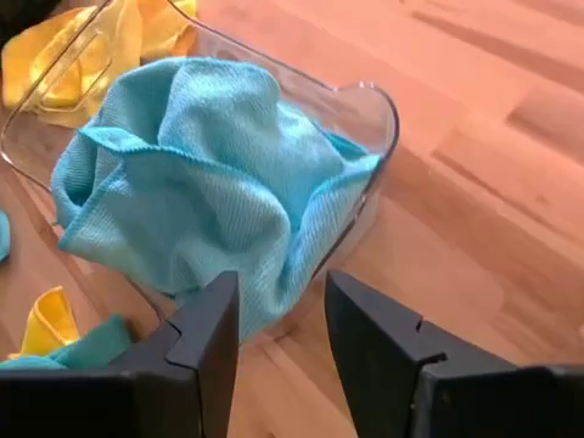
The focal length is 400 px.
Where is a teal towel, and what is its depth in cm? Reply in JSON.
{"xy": [207, 184], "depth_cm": 18.1}
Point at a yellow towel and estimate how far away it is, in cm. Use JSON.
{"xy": [139, 29], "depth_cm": 39.8}
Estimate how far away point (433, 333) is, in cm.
6.9
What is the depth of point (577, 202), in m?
0.246
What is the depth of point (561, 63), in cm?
27.4
